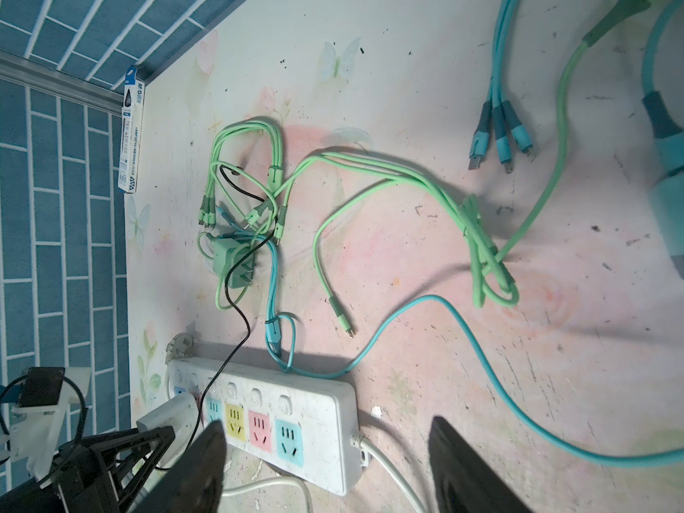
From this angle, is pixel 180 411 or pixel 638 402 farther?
pixel 180 411

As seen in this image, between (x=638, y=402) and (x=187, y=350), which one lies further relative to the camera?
(x=187, y=350)

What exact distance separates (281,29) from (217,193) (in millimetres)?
188

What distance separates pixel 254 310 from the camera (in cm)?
33.4

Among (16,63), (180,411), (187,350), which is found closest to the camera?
(180,411)

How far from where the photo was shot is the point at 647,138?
0.159 metres

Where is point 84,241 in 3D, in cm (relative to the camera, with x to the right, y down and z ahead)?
(-52.2, -2.9, 55.2)

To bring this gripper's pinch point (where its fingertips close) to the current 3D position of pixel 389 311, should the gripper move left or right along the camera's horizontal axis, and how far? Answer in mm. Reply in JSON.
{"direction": "right", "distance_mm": 45}

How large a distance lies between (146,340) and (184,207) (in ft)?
0.869

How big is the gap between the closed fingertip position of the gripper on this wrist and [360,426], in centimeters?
18.4

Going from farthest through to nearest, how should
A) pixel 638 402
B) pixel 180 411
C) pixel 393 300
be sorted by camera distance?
pixel 180 411 > pixel 393 300 > pixel 638 402

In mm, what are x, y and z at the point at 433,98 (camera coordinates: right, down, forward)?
(66, -107, 219)

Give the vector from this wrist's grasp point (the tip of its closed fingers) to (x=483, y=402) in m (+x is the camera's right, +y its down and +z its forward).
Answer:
(0.102, 0.038, 0.107)

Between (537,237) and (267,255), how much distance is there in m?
0.243

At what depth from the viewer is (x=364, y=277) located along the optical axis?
0.251 m

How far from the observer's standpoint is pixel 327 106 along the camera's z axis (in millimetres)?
273

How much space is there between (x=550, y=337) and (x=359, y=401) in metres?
0.151

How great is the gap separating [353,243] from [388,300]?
55mm

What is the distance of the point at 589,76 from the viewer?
172 millimetres

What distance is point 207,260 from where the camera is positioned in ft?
1.282

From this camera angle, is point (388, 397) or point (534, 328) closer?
point (534, 328)

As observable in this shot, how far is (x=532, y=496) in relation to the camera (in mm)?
183

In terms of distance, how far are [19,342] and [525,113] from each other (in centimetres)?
77.6

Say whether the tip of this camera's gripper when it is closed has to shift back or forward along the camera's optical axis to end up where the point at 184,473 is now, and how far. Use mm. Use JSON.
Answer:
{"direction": "back", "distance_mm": 26}

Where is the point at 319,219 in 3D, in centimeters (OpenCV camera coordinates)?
(-2.2, -3.2, 27.8)

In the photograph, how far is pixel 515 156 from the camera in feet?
0.625

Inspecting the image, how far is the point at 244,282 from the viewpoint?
321mm
